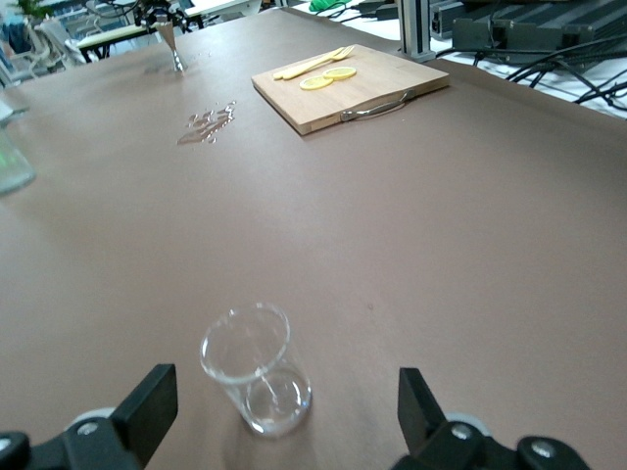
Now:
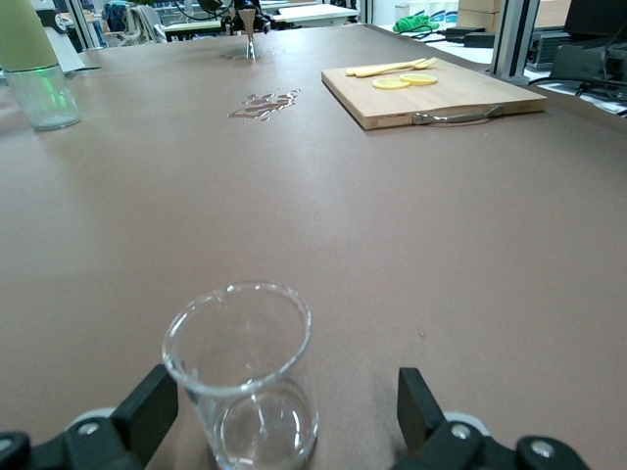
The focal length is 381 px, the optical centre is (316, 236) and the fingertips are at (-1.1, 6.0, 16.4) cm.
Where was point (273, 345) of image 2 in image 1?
[268, 341]
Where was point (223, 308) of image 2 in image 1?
[230, 326]
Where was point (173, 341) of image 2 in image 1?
[206, 356]
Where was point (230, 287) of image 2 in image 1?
[231, 312]
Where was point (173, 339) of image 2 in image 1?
[205, 355]
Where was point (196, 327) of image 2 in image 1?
[216, 343]
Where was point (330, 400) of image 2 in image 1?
[315, 369]
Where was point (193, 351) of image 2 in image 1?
[213, 358]
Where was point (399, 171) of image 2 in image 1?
[336, 172]
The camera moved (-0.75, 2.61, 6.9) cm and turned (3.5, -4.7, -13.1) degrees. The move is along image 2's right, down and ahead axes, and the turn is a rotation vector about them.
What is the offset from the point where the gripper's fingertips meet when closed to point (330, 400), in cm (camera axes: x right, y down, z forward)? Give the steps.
Same point in image 1: (315, 369)
Lens distortion: small
Corrected for the turn = (315, 369) rotated by (-3.5, 4.7, 13.1) degrees = (313, 395)
Shift in x = 313 - 330 = -17 px
Pixels from centre = 313 - 316 = -3 px
Depth = (focal length × move right - pixels from centre × move ahead) / shift = (381 × (-0.75) - (-3) × 6.9) / (-17) = (-285.75 - (-20.7)) / (-17) = -265.05 / (-17) = 15.6 cm
Right of the camera = (x - centre x) × depth / focal length = (330 - 316) × 15.6 / 381 = 0.6 cm
Down from the camera = (y - centre y) × depth / focal length = (400 - 236) × 15.6 / 381 = 6.7 cm
From the fingertips = (right, down, depth) - fingertips = (0.6, 6.7, 15.6) - (-1.1, 6.0, 16.4) = (1.7, 0.7, -0.8) cm
Would closing now pinch that exact spot? yes
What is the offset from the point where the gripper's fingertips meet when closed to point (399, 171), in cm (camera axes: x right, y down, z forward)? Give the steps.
Same point in image 1: (336, 172)
Lens distortion: small
Corrected for the turn = (336, 172) rotated by (-3.5, 4.7, 13.1) degrees = (378, 205)
Shift in y = 205 - 171 = 34 px
Pixels from centre = 205 - 236 = -31 px
Depth = (focal length × move down - pixels from centre × move ahead) / shift = (381 × 2.61 - (-31) × 6.9) / 34 = (994.41 - (-213.9)) / 34 = 1208.31 / 34 = 35.5 cm
Right of the camera = (x - centre x) × depth / focal length = (399 - 316) × 35.5 / 381 = 7.7 cm
Down from the camera = (y - centre y) × depth / focal length = (171 - 236) × 35.5 / 381 = -6.1 cm
From the fingertips = (right, down, depth) - fingertips = (7.7, -6.1, 35.5) - (-1.1, 6.0, 16.4) = (8.8, -12.1, 19.1) cm
Would closing now pinch that exact spot? no
